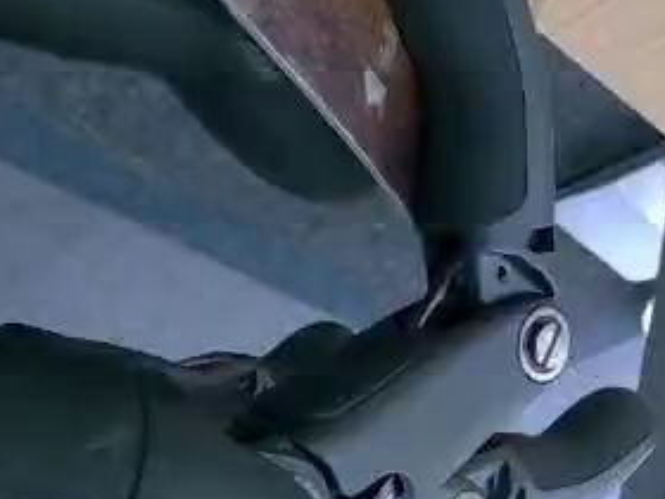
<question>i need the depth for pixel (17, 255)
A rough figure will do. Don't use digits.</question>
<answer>one hundred seventy-three centimetres</answer>
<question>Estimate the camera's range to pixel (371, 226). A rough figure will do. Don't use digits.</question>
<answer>one hundred sixty-eight centimetres</answer>
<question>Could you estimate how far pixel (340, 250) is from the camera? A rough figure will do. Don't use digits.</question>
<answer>one hundred seventy-five centimetres</answer>
